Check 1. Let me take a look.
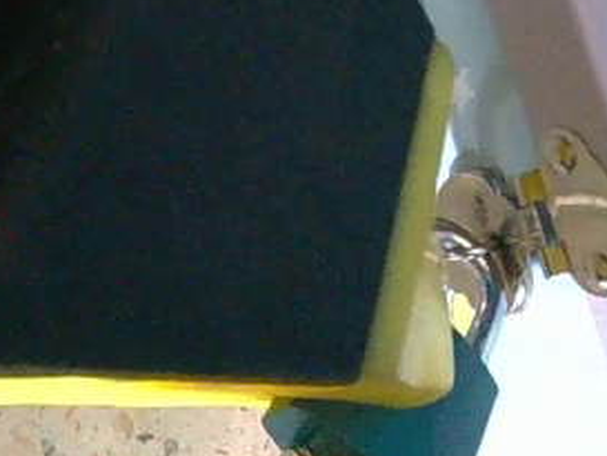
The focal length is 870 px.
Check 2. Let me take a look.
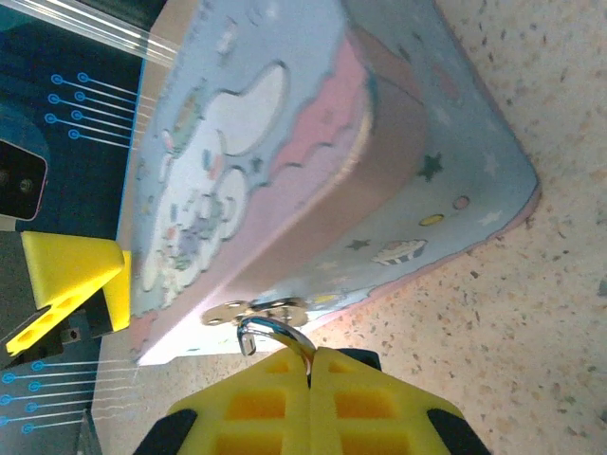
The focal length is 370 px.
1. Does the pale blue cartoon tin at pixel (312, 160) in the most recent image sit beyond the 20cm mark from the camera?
no
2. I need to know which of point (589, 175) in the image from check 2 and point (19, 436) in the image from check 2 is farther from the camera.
Point (19, 436) in the image from check 2, I'd say.
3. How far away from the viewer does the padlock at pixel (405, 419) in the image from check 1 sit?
Somewhere near 9.7cm.
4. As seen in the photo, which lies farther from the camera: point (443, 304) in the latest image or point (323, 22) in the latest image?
Point (443, 304) in the latest image, by depth.
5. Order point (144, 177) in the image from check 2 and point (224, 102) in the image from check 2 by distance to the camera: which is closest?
The closer one is point (224, 102) in the image from check 2.
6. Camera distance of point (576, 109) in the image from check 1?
Close to 11.7cm.
